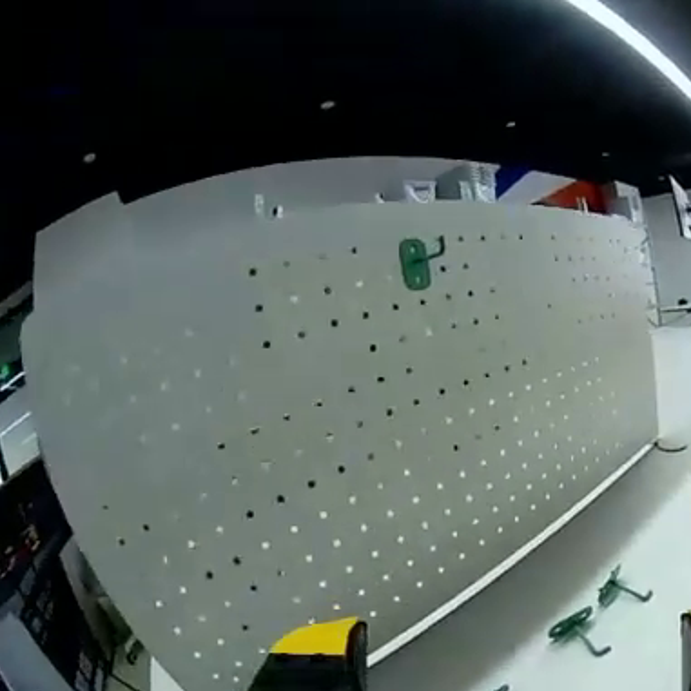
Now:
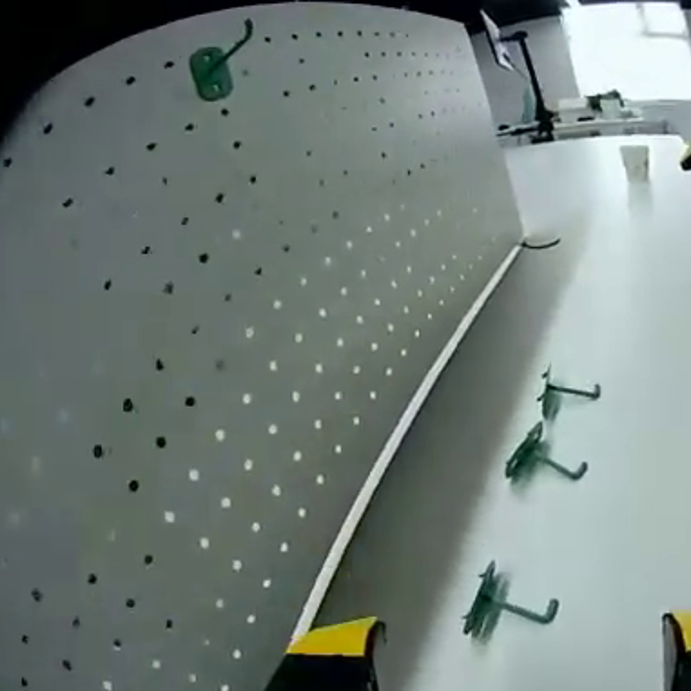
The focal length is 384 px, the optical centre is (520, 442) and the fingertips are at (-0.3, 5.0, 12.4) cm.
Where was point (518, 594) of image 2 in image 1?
out of view
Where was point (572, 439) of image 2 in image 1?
[611, 626]
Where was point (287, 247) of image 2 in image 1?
[442, 390]
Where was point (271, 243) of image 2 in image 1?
[431, 384]
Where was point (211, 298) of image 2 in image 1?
[379, 411]
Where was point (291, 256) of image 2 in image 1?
[443, 399]
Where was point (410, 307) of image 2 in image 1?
[532, 480]
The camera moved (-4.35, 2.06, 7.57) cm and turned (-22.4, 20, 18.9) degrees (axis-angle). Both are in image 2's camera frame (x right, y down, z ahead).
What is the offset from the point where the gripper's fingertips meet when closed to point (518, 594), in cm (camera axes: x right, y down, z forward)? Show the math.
Match in image 1: out of view, so can't triangulate
Depth by eye ≈ 20.4 cm
Right of the camera ≈ -0.1 cm
Down from the camera ≈ 8.5 cm
From the fingertips = (right, down, depth) − fingertips = (-0.1, 8.5, 20.4) − (-0.3, 5.0, 12.4) = (0.2, 3.5, 8.0) cm
Would closing now pinch that exact spot? no
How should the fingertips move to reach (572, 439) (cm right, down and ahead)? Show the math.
Match in image 1: (611, 626)
Lens distortion: too large to triangulate
Depth by eye ≈ 26.6 cm
Right of the camera = (x − centre x) × depth / focal length = (572 − 520) × 26.6 / 384 = 3.6 cm
Down from the camera = (y − centre y) × depth / focal length = (439 − 442) × 26.6 / 384 = -0.2 cm
From the fingertips = (right, down, depth) − fingertips = (3.6, -0.2, 26.6) − (-0.3, 5.0, 12.4) = (3.9, -5.2, 14.2) cm
Would closing now pinch that exact spot? no
